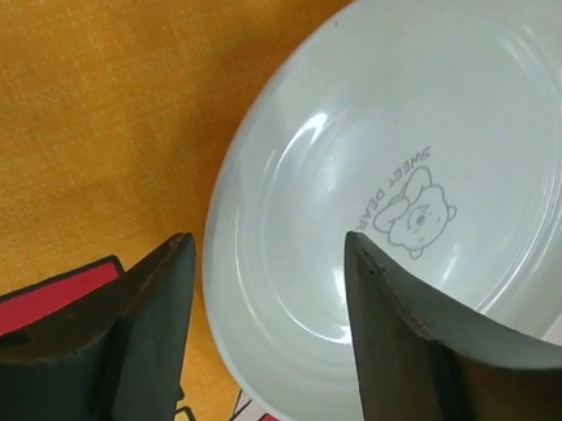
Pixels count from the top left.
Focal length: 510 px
Input: is the mat at (38, 64) closer than 100 millimetres to the camera
(Y/N)
Output: N
Input: is the plate at (453, 129) closer than 130 millimetres to the camera
(Y/N)
Output: N
Input: is point (135, 147) closer than 300 millimetres to the camera
(Y/N)
Output: Y
Input: is point (476, 40) closer than 400 millimetres to the camera
(Y/N)
Output: Y
Input: is point (212, 346) closer than 100 millimetres to the camera
(Y/N)
Output: N
Input: is point (16, 117) closer than 80 millimetres to the camera
(Y/N)
Output: N
Input: At what distance from the camera does point (18, 64) appear? (in millimeters)
Output: 143
